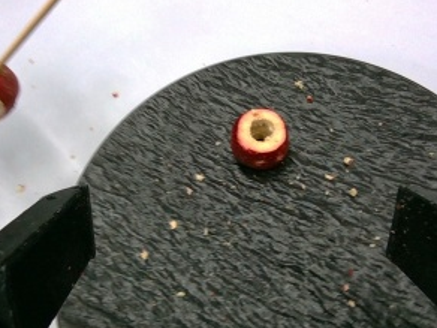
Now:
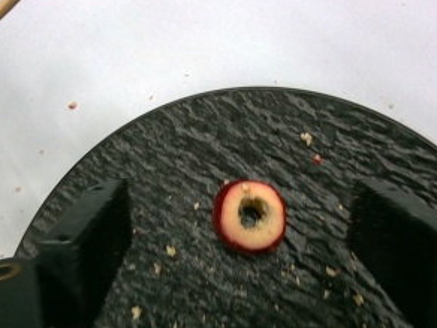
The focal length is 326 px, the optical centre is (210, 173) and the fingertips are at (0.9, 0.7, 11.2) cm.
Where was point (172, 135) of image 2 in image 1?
[193, 96]
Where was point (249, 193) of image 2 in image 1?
[257, 116]
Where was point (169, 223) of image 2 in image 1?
[196, 158]
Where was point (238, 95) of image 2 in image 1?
[244, 61]
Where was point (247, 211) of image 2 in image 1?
[257, 132]
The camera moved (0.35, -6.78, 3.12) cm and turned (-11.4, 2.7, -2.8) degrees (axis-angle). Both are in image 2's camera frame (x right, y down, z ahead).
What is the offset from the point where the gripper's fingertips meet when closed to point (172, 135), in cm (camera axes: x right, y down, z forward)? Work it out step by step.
Match in image 1: (193, 96)
Lens distortion: small
Corrected for the turn = (193, 96) rotated by (11.4, -2.7, 2.8) degrees = (181, 22)
Shift in y = 22 - 135 = -113 px
Pixels from centre = 22 - 173 = -151 px
Depth = (focal length * move down - pixels from centre * move ahead) / shift = (326 * (-6.78) - (-151) * 3.12) / (-113) = (-2210.28 - (-471.12)) / (-113) = -1739.16 / (-113) = 15.4 cm
Right of the camera = (x - centre x) * depth / focal length = (172 - 210) * 15.4 / 326 = -1.8 cm
Down from the camera = (y - centre y) * depth / focal length = (135 - 173) * 15.4 / 326 = -1.8 cm
From the fingertips = (right, down, depth) - fingertips = (-1.8, -1.8, 15.4) - (0.9, 0.7, 11.2) = (-2.7, -2.5, 4.2) cm
Would the fingertips close on that exact spot? no
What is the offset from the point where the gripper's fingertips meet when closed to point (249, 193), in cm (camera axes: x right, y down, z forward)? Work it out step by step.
Match in image 1: (257, 116)
Lens distortion: small
Corrected for the turn = (257, 116) rotated by (11.4, -2.7, 2.8) degrees = (248, 49)
Shift in y = 49 - 193 = -144 px
Pixels from centre = 49 - 173 = -124 px
Depth = (focal length * move down - pixels from centre * move ahead) / shift = (326 * (-6.78) - (-124) * 3.12) / (-144) = (-2210.28 - (-386.88)) / (-144) = -1823.4 / (-144) = 12.7 cm
Right of the camera = (x - centre x) * depth / focal length = (249 - 210) * 12.7 / 326 = 1.5 cm
Down from the camera = (y - centre y) * depth / focal length = (193 - 173) * 12.7 / 326 = 0.8 cm
From the fingertips = (right, down, depth) - fingertips = (1.5, 0.8, 12.7) - (0.9, 0.7, 11.2) = (0.6, 0.1, 1.5) cm
Would the fingertips close on that exact spot? maybe
